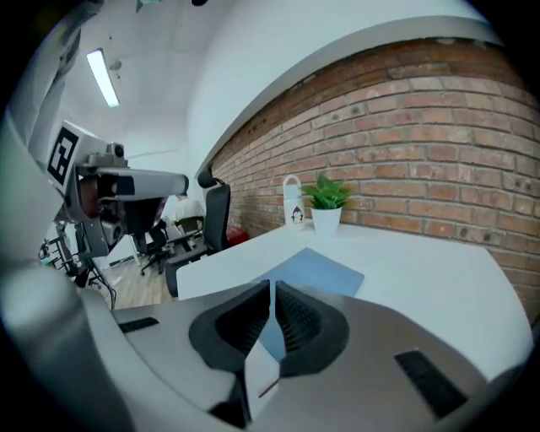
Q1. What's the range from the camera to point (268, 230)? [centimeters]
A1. Approximately 99.7 cm.

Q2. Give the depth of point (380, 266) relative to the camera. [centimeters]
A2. Point (380, 266) sits about 23.7 cm away.

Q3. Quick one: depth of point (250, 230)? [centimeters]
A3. 125.5 cm from the camera.

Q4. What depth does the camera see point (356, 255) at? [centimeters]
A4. The depth is 30.0 cm.

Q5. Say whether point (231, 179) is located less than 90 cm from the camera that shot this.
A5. No

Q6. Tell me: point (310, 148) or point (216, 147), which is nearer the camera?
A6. Going with point (310, 148).

